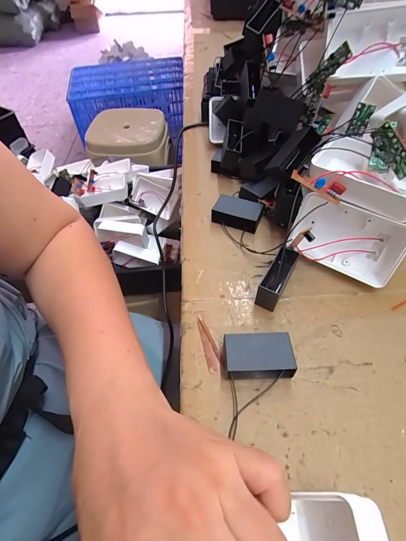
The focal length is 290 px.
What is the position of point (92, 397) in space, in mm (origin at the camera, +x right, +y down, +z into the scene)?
(-64, 73, 165)

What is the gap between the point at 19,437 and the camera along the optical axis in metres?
0.249

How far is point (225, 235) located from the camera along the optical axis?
30.0 cm

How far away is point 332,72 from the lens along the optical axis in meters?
0.272

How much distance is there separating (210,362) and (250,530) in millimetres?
108

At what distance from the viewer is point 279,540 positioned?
11.7cm

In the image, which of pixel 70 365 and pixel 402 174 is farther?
pixel 402 174

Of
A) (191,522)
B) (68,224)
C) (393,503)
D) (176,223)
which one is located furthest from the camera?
(176,223)

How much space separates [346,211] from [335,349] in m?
0.118

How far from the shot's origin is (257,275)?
0.266m

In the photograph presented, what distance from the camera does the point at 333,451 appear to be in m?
0.183

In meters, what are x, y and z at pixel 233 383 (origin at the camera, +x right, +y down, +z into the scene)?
(0.022, 0.082, 0.209)

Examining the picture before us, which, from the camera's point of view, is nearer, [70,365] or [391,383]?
[70,365]

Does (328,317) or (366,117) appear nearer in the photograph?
(328,317)

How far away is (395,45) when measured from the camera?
0.905 feet

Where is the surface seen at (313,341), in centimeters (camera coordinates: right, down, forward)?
(8.7, 5.6, 22.8)

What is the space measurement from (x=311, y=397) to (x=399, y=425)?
5.6 cm

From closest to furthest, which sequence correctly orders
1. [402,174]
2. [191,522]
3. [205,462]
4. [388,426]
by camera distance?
[191,522], [205,462], [388,426], [402,174]

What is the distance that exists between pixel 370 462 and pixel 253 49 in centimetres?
43.4

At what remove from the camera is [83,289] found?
222 millimetres

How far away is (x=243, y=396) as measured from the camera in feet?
0.671

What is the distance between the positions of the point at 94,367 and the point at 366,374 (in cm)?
19.1

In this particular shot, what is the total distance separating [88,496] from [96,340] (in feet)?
0.275
